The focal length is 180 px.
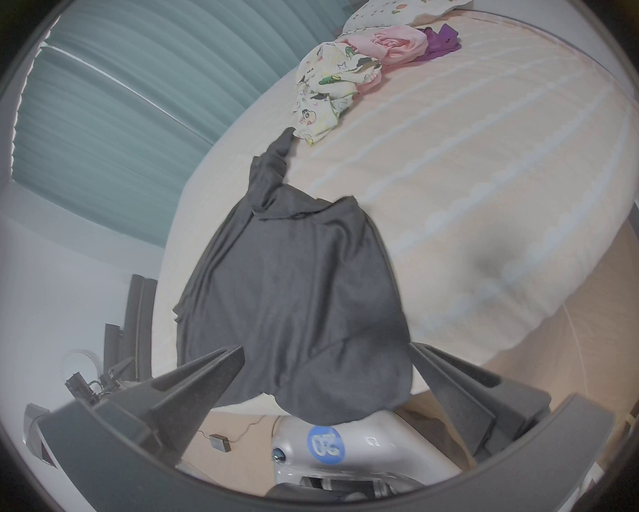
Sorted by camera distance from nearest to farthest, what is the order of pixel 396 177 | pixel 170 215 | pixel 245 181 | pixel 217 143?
pixel 396 177
pixel 245 181
pixel 217 143
pixel 170 215

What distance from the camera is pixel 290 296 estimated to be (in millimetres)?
221

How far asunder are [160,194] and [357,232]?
2.25 metres

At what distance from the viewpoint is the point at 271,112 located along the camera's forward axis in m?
0.55

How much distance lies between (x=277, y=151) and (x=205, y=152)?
1.59 metres

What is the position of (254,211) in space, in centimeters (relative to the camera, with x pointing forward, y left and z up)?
(31.5, 12.0, 8.2)

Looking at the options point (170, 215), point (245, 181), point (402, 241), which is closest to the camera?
point (402, 241)

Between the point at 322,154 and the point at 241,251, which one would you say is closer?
the point at 322,154

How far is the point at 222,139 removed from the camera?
0.94 m

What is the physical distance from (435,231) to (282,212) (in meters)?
0.21

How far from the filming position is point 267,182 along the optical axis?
11.75 inches

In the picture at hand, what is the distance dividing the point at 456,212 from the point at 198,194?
3.029 ft

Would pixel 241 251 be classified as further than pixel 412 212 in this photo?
Yes

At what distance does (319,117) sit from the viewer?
0.926 ft

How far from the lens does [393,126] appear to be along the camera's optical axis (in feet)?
0.72

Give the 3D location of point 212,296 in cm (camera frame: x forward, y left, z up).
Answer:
(33.3, 22.1, -8.2)

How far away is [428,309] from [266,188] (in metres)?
0.29

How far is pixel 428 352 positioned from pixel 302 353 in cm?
14.6

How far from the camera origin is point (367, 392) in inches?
5.58

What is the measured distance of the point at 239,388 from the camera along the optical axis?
223mm

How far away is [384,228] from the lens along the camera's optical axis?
185 mm

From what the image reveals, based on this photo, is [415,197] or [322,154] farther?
[322,154]

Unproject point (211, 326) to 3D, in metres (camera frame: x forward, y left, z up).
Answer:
(0.304, 0.212, -0.137)
